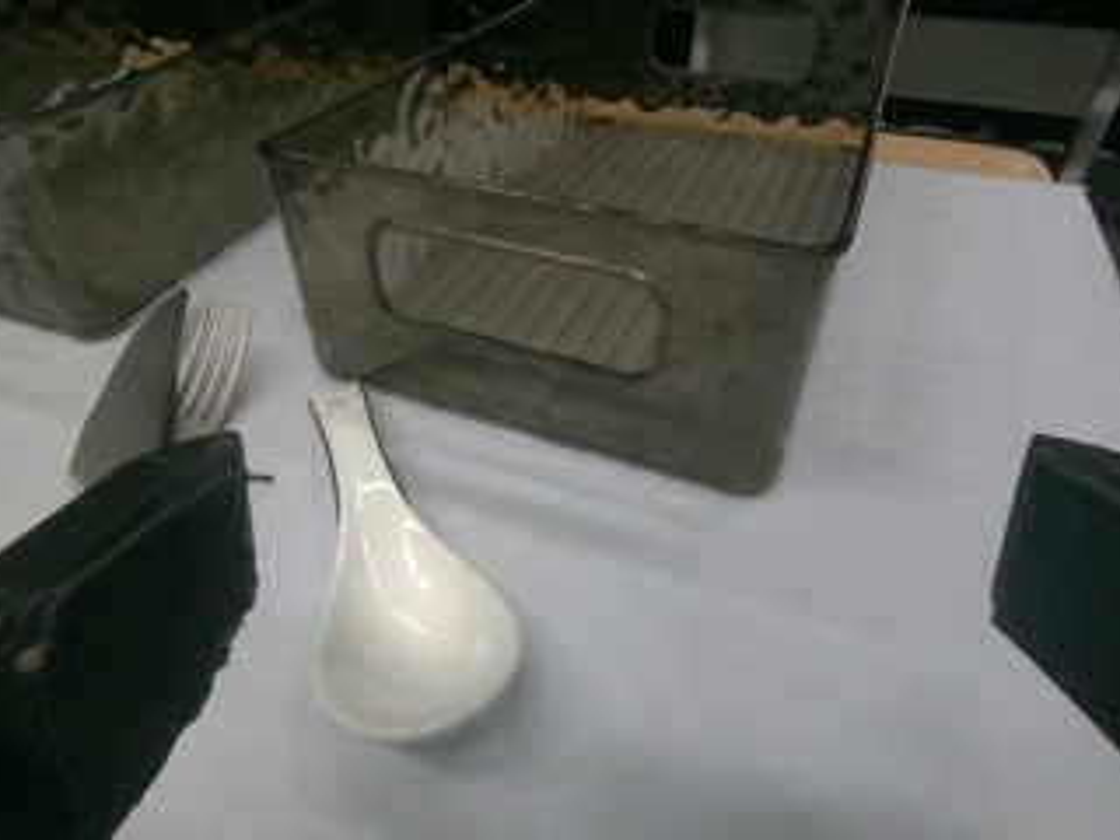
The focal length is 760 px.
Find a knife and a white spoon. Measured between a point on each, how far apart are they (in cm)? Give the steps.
Knife: at (127, 425), depth ~ 22.0 cm
White spoon: at (418, 631), depth ~ 16.7 cm
Difference across the image ~ 10.4 cm
Depth difference = 22.0 - 16.7 = 5.3 cm
Total distance = sqrt(difference across the image**2 + depth difference**2) = sqrt(10.4**2 + 5.3**2) = 11.7 cm
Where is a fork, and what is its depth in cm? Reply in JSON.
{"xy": [215, 355], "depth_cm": 26.0}
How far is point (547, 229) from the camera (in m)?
0.18
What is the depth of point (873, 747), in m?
0.16
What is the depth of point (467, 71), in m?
0.30
